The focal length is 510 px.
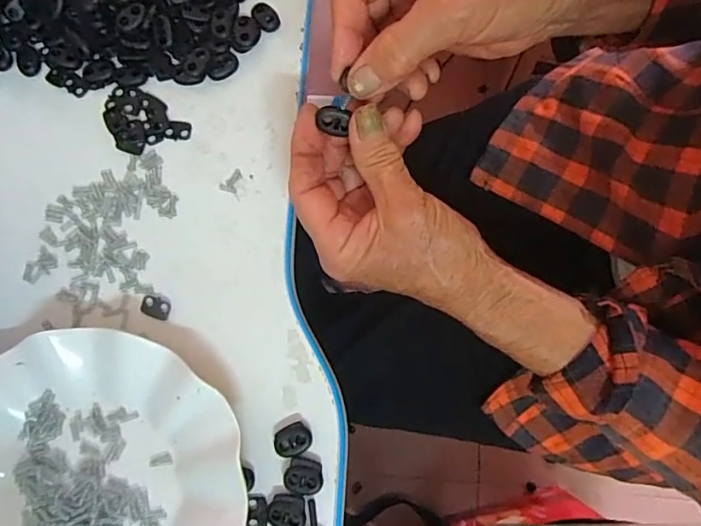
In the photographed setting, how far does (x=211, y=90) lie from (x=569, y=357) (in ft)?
0.904

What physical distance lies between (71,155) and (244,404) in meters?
0.195

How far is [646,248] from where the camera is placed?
34.2 centimetres

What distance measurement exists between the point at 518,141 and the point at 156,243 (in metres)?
0.289

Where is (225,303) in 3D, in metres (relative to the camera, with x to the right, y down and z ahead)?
(-0.076, 0.025, 0.310)

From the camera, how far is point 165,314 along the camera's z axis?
30.8 cm

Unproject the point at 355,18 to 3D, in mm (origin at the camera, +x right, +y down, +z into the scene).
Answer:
(2, -119, 250)

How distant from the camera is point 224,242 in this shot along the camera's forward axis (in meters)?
0.316

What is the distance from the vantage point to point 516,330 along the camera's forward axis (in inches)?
11.10

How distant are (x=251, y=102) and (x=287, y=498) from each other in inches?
9.48

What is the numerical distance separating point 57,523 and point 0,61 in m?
0.295

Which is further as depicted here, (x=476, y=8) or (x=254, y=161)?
(x=254, y=161)

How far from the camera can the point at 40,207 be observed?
0.326 m

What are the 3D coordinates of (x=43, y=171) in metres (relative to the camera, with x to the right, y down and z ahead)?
(-0.198, -0.059, 0.330)

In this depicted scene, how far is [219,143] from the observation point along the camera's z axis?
32.8 cm

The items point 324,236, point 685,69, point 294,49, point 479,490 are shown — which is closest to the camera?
point 324,236

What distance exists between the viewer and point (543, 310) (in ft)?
0.946

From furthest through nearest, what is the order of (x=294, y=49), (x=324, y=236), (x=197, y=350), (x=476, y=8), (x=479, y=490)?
(x=479, y=490), (x=294, y=49), (x=197, y=350), (x=324, y=236), (x=476, y=8)

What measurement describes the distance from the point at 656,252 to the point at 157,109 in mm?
339

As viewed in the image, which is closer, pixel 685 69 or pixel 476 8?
pixel 476 8

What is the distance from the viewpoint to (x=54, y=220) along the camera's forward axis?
32.3 cm

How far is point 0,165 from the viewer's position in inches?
13.12

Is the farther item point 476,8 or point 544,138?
point 544,138
